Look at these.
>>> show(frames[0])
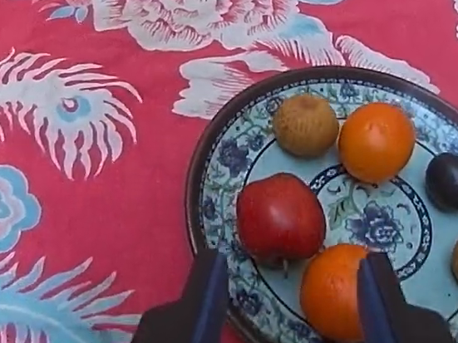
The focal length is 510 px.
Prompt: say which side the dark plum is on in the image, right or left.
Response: Right.

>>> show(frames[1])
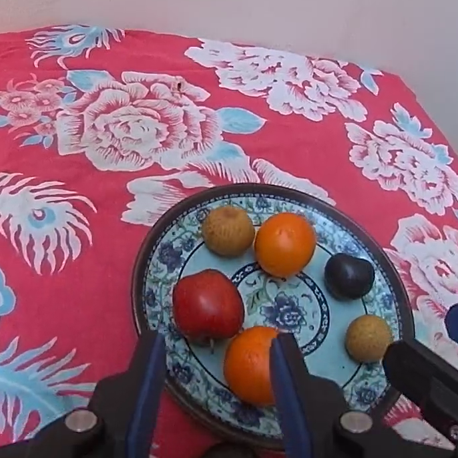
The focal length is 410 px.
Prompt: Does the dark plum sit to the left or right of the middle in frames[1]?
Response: Right.

